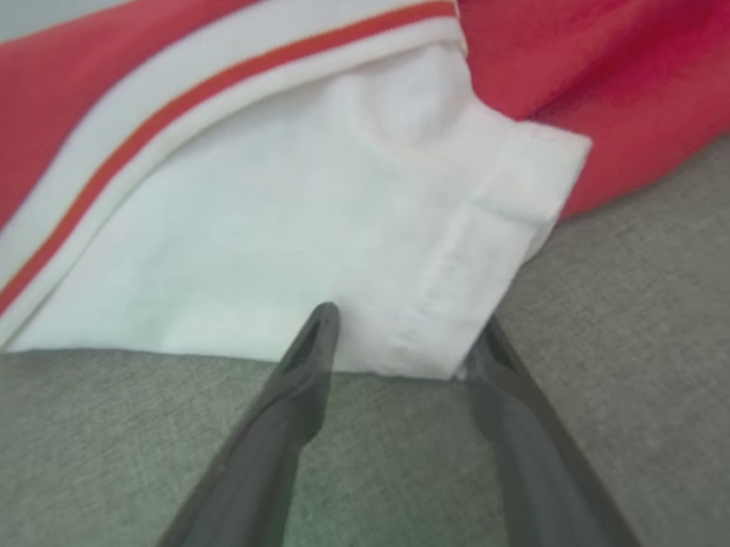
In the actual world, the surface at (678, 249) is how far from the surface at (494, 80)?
2.6 in.
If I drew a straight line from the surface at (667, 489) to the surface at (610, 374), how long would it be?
1.0 in.
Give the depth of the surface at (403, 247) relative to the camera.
4.2 in.
